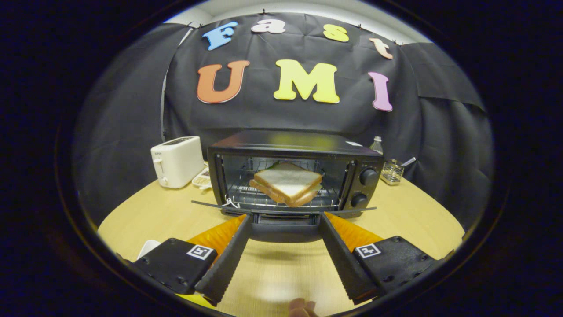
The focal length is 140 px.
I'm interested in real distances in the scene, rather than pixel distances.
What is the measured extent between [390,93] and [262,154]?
969mm

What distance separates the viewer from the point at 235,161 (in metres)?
0.322

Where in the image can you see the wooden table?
(149, 215)

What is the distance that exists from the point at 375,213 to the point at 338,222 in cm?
28.6

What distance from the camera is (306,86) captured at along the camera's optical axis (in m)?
0.642

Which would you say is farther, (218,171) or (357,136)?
(357,136)

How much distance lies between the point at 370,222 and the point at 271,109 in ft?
2.167

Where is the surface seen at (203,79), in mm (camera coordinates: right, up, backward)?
(-474, 561, -588)

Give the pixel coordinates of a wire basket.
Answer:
(391, 172)

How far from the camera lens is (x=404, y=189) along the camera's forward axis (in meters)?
0.419

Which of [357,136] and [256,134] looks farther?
[357,136]

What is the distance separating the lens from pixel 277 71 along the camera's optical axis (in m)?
0.620

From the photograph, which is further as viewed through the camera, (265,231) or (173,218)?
(173,218)

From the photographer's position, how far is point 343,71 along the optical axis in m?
0.630

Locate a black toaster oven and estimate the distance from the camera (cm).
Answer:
[303,145], 25.2 cm

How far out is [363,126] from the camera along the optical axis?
0.689 meters

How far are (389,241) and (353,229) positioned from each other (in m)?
0.040

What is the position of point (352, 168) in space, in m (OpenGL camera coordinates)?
(0.122, -0.010, -0.242)

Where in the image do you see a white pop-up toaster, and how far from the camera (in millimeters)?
(177, 161), 357 millimeters

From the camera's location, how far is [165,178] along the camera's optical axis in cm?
35.0

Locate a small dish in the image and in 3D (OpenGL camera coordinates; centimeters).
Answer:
[201,178], at (-29.6, -5.8, -44.4)

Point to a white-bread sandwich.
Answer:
(288, 182)

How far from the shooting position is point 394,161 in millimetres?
495
